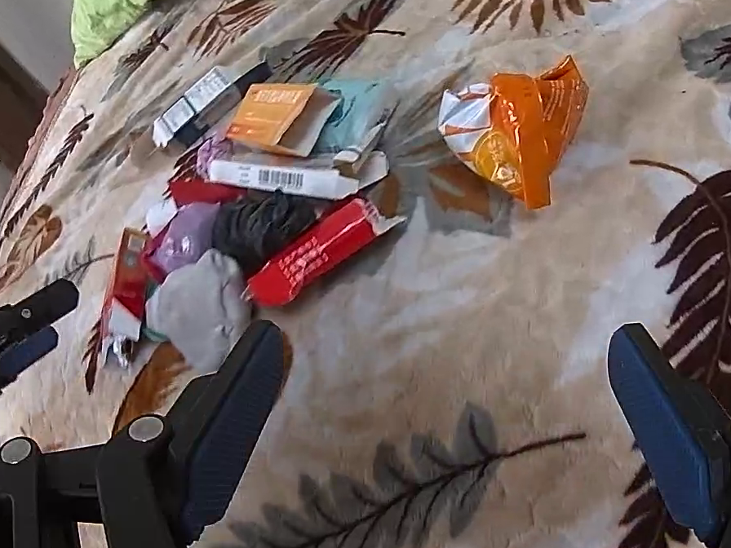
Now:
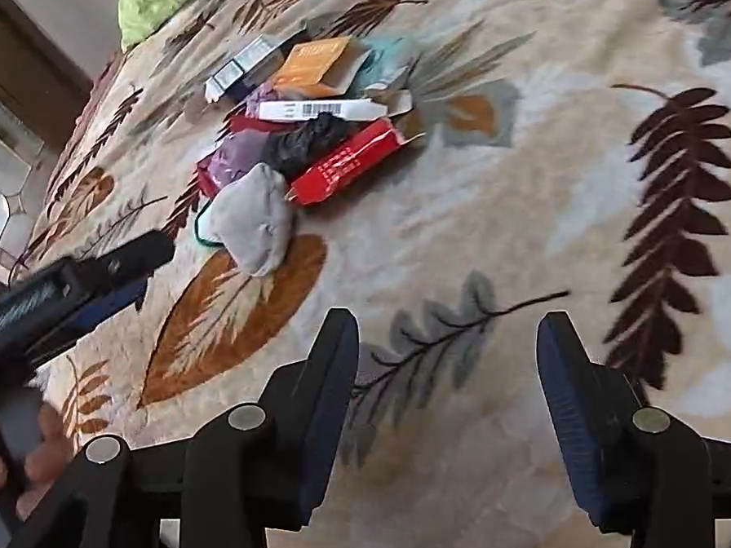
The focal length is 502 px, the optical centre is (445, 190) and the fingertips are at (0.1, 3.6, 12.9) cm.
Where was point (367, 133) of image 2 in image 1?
[336, 219]
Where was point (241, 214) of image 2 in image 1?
[192, 314]
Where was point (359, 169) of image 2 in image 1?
[327, 264]
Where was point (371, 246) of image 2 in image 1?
[345, 354]
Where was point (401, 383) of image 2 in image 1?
[390, 526]
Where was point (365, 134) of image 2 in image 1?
[333, 220]
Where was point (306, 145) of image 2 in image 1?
[262, 235]
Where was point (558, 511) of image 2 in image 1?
out of view
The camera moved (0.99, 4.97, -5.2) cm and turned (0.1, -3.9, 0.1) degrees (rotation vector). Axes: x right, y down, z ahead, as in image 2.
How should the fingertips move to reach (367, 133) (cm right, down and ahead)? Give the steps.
In image 1: (336, 219)
Lens distortion: small
With the camera's turn undone = (336, 219) rotated by (-0.1, 3.9, -0.1) degrees = (371, 220)
Shift in y = 220 - 133 = 87 px
Pixels from centre = 220 - 190 = 30 px
Depth = (focal length * move down - pixels from centre * move ahead) / shift = (502 * 4.97 - 30 * (-5.2)) / 87 = (2494.94 - (-156)) / 87 = 2650.94 / 87 = 30.5 cm
Right of the camera = (x - centre x) * depth / focal length = (367 - 445) * 30.5 / 502 = -4.7 cm
Down from the camera = (y - centre y) * depth / focal length = (133 - 190) * 30.5 / 502 = -3.5 cm
From the fingertips = (right, down, depth) - fingertips = (-4.7, -3.5, 30.5) - (0.1, 3.6, 12.9) = (-4.8, -7.1, 17.6) cm
Between the fingers? no
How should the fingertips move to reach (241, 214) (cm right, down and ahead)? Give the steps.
In image 1: (192, 314)
Lens distortion: too large to triangulate
Estimated depth ≈ 28.8 cm
Right of the camera ≈ -12.5 cm
Down from the camera ≈ 1.5 cm
From the fingertips = (right, down, depth) - fingertips = (-12.5, 1.5, 28.8) - (0.1, 3.6, 12.9) = (-12.6, -2.1, 15.9) cm
Between the fingers? no
